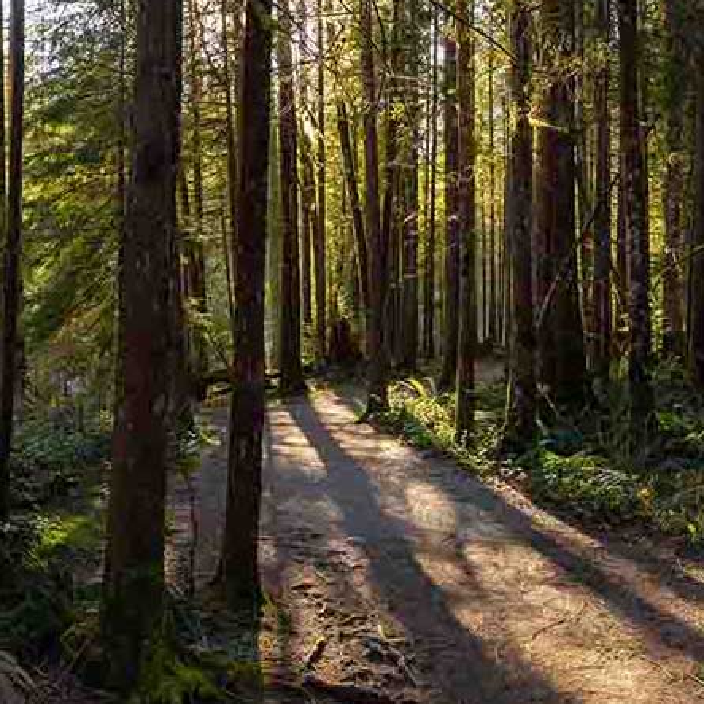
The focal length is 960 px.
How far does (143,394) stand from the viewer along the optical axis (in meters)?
5.05

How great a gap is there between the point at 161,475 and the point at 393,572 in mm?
3650

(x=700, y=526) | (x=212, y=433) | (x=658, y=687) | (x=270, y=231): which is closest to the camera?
(x=658, y=687)

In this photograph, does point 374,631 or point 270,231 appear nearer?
point 374,631

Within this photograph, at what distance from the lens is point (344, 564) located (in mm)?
8492

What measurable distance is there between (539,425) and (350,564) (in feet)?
15.6

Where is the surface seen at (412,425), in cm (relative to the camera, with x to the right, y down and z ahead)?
(99, 120, 1572)

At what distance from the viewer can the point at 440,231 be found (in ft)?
118

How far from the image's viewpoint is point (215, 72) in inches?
598

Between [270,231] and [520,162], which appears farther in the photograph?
[270,231]

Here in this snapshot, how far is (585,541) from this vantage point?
354 inches

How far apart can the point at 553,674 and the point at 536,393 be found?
259 inches

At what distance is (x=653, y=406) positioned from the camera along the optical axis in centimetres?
1106

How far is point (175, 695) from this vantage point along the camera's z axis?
5.10m

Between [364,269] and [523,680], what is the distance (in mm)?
14489

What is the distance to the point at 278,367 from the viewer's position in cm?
2448

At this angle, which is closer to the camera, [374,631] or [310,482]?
[374,631]

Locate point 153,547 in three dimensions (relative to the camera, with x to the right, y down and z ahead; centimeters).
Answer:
(-106, 104, 520)

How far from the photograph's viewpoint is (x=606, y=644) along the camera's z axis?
21.4 feet

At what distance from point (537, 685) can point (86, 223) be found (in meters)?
13.1

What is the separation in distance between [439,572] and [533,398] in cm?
444

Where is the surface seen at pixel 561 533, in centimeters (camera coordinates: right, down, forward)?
(204, 176, 926)

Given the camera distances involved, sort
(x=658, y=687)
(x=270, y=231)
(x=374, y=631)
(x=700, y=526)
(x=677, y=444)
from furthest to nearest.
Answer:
1. (x=270, y=231)
2. (x=677, y=444)
3. (x=700, y=526)
4. (x=374, y=631)
5. (x=658, y=687)
